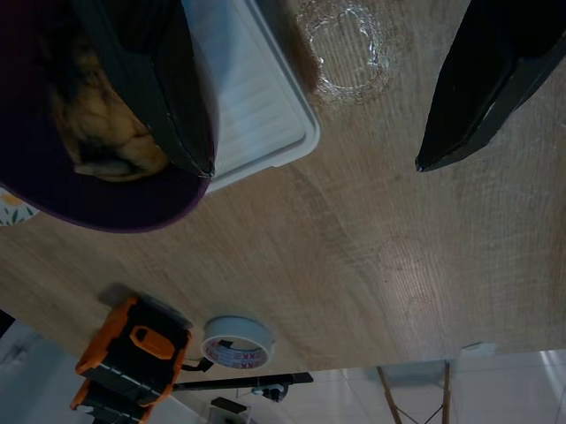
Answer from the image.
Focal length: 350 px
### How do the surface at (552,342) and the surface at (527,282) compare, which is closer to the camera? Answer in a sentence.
The surface at (527,282) sits closer.

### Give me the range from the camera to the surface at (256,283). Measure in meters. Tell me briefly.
Close to 0.334 m.

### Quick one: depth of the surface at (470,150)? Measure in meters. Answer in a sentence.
The camera is 0.087 m from the surface at (470,150).

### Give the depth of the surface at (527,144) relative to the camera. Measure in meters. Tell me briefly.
Roughly 0.217 m from the viewpoint.

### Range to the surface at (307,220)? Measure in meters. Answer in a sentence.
I'd say 0.275 m.

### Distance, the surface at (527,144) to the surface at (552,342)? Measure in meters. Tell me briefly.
0.242 m

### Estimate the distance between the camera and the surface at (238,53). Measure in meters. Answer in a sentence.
The camera is 0.152 m from the surface at (238,53).

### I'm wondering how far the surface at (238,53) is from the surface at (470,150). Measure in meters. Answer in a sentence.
It's about 0.107 m.

